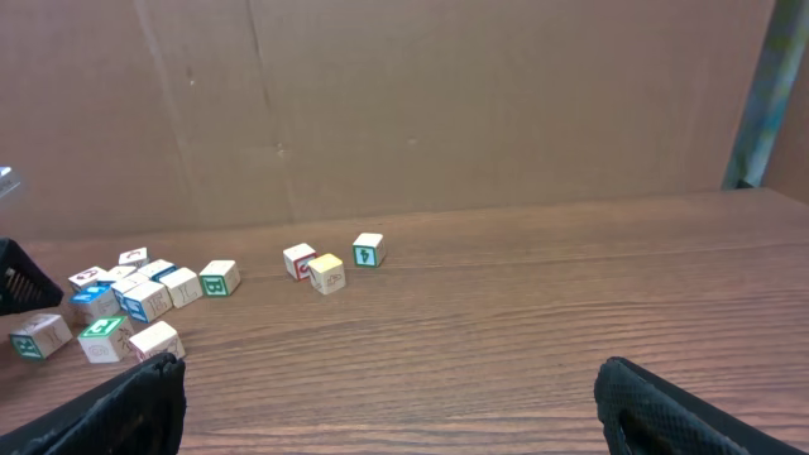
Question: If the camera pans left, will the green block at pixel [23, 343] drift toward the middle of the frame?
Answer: yes

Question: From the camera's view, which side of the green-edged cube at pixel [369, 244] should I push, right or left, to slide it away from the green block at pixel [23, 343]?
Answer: left

